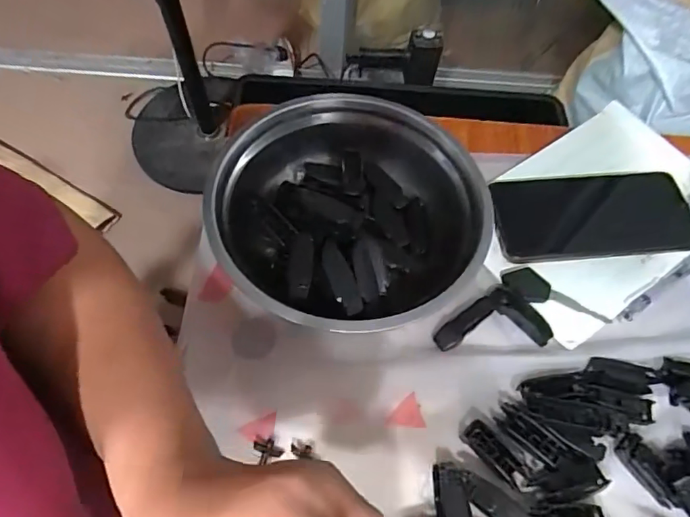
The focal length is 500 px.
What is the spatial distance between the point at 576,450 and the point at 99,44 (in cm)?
180.0

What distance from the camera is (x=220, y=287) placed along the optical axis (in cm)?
37.6

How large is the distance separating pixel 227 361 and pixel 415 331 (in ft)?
0.460

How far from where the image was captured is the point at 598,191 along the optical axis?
437 millimetres

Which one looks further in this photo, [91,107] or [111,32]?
[111,32]

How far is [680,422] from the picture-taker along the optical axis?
0.355 meters

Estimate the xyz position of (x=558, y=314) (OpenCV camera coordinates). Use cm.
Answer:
(16.2, 4.3, 38.4)

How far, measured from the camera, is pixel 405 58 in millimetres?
1072

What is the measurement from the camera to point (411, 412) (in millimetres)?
350

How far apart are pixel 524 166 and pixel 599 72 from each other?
670 millimetres

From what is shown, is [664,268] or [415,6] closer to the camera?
[664,268]

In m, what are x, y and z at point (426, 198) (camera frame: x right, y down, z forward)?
(0.067, -0.050, 0.415)

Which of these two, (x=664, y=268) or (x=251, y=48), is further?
(x=251, y=48)

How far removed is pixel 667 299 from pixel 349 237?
0.835ft

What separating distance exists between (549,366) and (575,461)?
64mm

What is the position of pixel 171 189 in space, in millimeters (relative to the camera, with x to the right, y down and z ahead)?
(-394, -155, 1115)

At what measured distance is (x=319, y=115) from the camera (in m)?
0.414

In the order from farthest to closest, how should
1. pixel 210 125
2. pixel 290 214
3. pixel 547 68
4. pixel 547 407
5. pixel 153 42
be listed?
pixel 153 42, pixel 547 68, pixel 210 125, pixel 290 214, pixel 547 407

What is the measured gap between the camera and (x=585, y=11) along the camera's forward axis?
110.2 cm

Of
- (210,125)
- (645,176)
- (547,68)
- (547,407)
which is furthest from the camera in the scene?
(547,68)

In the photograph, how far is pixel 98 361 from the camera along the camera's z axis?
0.236 m

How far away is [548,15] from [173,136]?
0.928 m

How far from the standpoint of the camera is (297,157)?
16.85 inches
